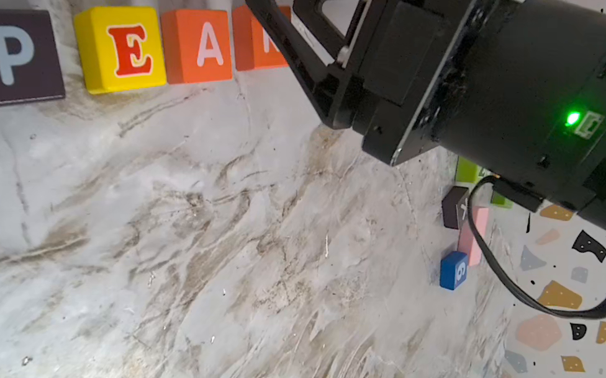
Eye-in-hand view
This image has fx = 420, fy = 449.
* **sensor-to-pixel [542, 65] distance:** 145 millimeters
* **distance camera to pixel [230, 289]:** 243 millimeters
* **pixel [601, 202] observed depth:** 145 millimeters
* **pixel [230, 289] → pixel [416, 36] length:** 165 millimeters
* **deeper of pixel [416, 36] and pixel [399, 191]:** Pixel [399, 191]
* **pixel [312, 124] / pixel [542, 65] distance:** 150 millimeters
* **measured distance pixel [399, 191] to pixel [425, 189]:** 45 millimeters
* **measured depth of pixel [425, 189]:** 411 millimeters
